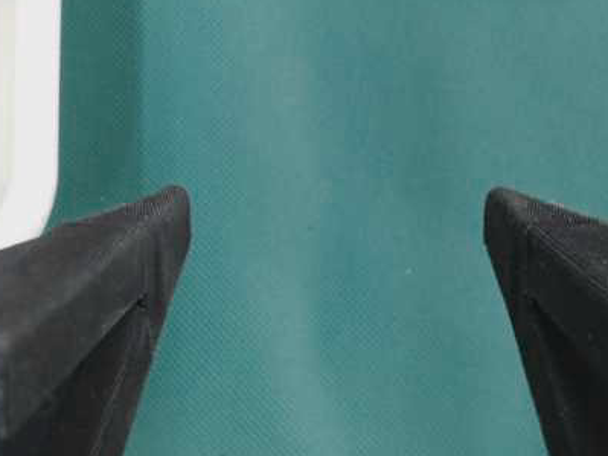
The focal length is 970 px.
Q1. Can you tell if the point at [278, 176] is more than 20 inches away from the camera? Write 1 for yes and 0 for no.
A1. 0

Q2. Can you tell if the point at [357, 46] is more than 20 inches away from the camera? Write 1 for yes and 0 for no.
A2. 0

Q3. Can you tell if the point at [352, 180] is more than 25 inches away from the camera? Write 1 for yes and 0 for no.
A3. 0

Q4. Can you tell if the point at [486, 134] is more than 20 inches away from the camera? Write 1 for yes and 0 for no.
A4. 0

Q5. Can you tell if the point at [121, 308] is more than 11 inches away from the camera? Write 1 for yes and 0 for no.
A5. 0

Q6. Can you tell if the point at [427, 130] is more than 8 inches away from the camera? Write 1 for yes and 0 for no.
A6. 1

